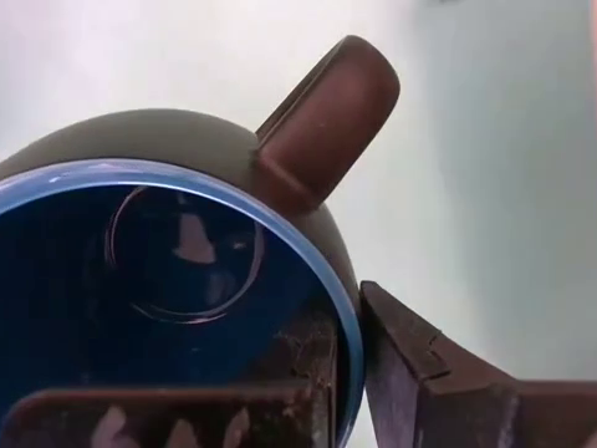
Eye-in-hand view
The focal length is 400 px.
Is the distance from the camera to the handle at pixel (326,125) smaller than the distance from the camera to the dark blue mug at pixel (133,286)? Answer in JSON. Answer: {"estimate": true}
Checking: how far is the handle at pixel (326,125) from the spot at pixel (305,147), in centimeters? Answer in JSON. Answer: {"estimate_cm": 0.7}
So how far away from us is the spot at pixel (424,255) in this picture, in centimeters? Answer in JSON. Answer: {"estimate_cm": 29.8}
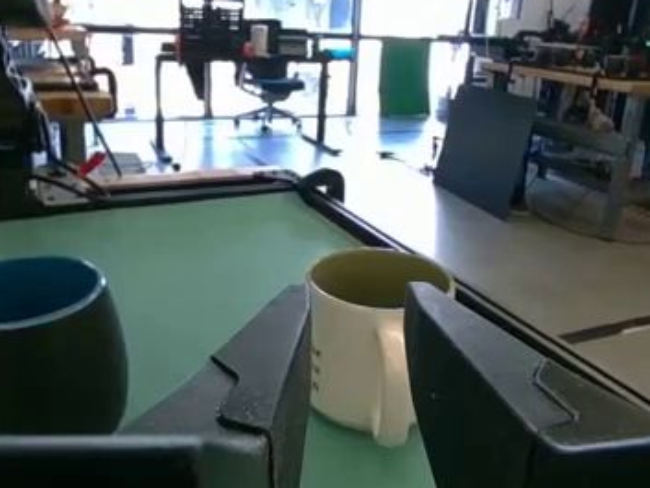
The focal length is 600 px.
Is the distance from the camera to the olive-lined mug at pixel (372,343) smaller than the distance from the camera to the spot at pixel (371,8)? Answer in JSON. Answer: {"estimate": true}
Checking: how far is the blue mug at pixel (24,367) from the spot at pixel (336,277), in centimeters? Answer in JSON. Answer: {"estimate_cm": 20.1}
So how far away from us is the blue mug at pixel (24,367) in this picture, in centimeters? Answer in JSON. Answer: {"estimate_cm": 26.1}
